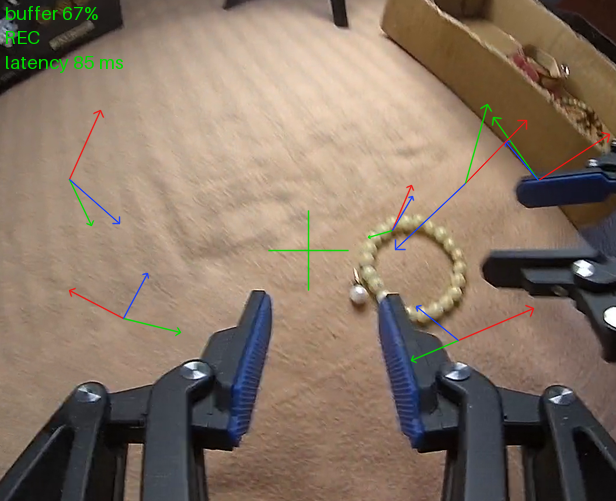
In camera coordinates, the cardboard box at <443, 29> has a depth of twenty-one centimetres.
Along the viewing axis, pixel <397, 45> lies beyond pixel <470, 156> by five centimetres.
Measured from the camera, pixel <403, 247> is nineteen centimetres away.
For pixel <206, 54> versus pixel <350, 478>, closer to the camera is pixel <350, 478>.
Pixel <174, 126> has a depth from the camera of twenty-two centimetres.
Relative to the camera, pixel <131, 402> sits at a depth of eight centimetres.
